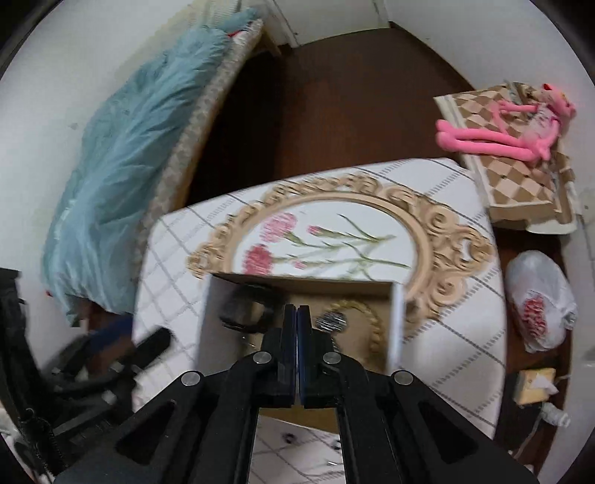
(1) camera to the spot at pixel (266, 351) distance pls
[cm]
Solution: 8.9 centimeters.
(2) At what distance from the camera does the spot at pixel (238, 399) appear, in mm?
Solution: 61 millimeters.
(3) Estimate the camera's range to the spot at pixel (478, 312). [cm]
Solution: 16.6 centimeters.
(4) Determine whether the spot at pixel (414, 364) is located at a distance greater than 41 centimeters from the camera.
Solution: No.
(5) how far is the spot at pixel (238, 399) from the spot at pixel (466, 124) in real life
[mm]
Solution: 746 millimeters.
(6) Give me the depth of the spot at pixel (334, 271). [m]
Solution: 0.242 meters.
